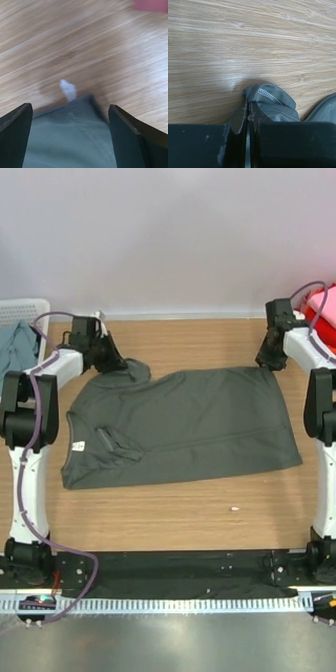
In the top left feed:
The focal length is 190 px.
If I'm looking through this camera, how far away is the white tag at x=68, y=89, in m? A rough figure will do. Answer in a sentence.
In camera coordinates, the white tag at x=68, y=89 has a depth of 0.16 metres.
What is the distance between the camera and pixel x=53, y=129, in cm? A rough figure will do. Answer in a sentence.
Pixel x=53, y=129 appears at a camera distance of 17 centimetres.
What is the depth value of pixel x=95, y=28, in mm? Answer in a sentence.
Along the camera's viewing axis, pixel x=95, y=28 is 142 millimetres out.
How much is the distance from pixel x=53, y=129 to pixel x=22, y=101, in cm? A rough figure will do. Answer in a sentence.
The Euclidean distance from pixel x=53, y=129 to pixel x=22, y=101 measures 4 centimetres.
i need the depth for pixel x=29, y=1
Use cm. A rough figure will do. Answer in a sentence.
Relative to the camera, pixel x=29, y=1 sits at a depth of 14 centimetres.
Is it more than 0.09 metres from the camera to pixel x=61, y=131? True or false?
True
